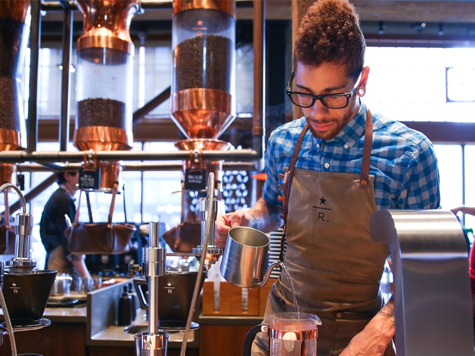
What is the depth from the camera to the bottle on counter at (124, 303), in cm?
293.6
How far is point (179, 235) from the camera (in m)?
1.912
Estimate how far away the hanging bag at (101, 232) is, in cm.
200.6
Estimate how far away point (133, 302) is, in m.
2.996
